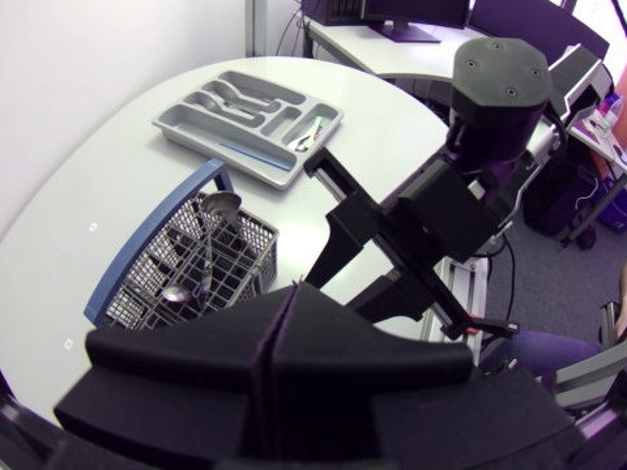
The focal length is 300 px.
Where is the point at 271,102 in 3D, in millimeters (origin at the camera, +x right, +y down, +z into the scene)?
(-108, -337, 696)

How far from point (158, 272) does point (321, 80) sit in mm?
729

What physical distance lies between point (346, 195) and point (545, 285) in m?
1.72

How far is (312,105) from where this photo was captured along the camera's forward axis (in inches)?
25.44

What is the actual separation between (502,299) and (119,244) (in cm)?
153.8

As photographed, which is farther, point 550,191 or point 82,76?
point 550,191

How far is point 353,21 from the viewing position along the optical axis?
1131mm

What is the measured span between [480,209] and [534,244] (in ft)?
5.98

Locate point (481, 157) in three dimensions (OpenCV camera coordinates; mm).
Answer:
(101, -45, 153)

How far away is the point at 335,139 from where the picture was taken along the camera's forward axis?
647 mm

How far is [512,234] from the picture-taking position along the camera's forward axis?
4.803ft

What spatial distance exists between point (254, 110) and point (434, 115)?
505mm

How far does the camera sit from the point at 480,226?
12.4 cm

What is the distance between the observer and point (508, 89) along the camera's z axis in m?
0.11

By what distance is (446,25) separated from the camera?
3.624 feet

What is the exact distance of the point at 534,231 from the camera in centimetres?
149.3

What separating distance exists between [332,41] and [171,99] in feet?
2.32

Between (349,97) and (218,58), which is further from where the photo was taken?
(218,58)

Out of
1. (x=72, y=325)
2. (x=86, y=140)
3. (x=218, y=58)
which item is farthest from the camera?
(x=218, y=58)

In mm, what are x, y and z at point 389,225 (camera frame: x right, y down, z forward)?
(46, -6, 176)

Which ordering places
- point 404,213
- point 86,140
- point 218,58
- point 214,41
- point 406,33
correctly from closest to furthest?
point 404,213 → point 86,140 → point 214,41 → point 218,58 → point 406,33

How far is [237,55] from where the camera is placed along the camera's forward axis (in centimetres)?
112.7

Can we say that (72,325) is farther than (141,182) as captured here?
No
